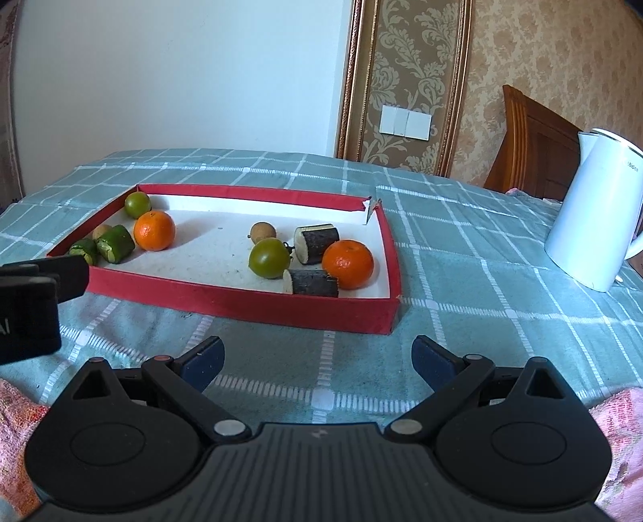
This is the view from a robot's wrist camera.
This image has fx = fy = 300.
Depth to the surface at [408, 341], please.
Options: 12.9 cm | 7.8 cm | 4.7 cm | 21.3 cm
21.3 cm
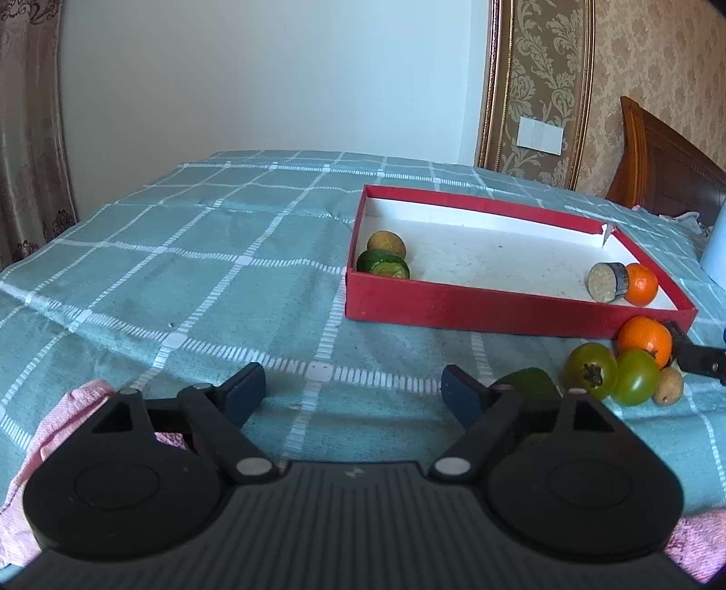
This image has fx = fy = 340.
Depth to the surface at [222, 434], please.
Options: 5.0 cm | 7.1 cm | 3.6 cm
7.1 cm
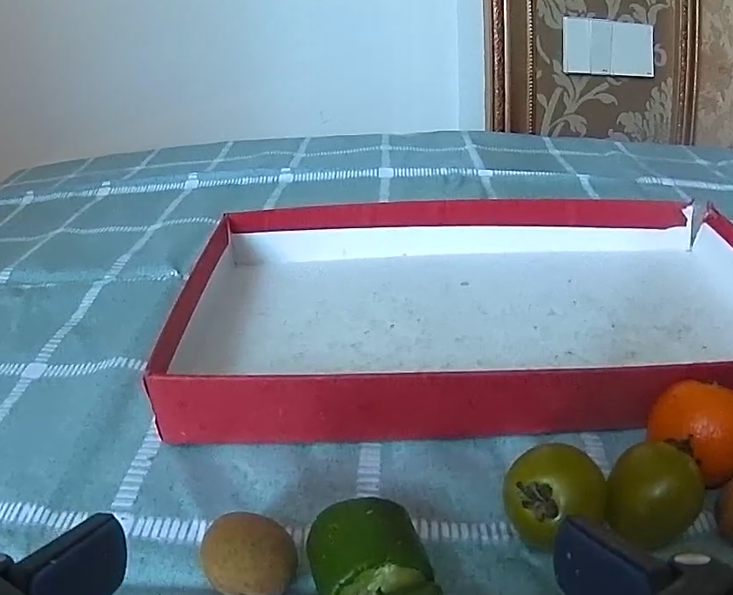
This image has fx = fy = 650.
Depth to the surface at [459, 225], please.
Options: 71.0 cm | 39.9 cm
39.9 cm
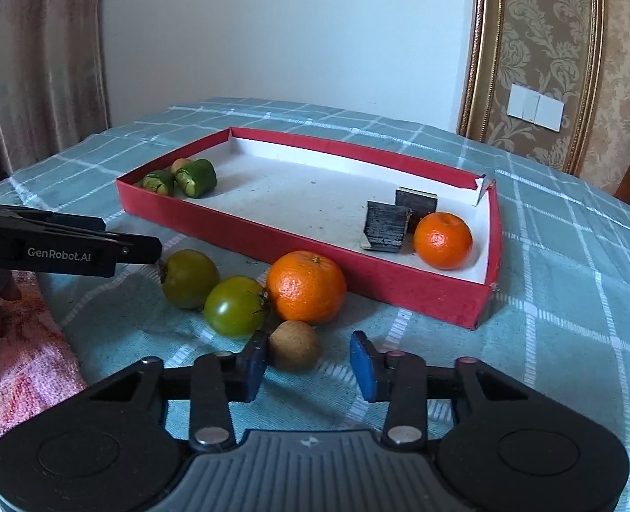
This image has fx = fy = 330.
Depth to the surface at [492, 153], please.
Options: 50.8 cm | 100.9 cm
50.8 cm
